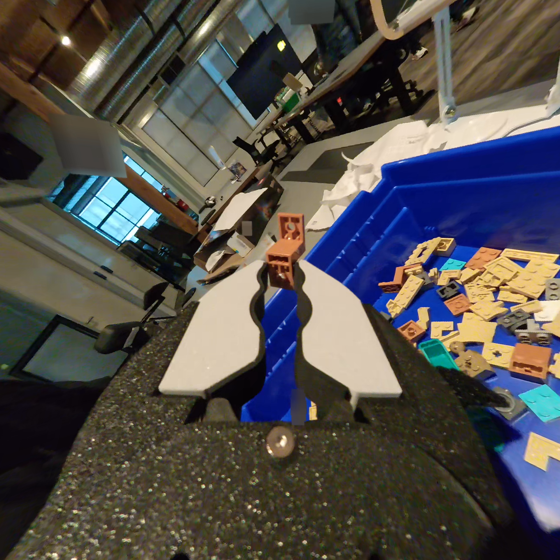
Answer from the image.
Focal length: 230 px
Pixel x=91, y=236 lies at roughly 383 centimeters from the camera.
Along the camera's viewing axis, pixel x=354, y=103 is 288 centimeters out.
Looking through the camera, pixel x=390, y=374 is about 7 centimeters away.
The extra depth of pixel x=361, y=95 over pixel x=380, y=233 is 216 centimeters.
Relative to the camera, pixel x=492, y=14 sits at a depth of 239 centimeters.
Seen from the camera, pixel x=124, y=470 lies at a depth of 5 centimeters.
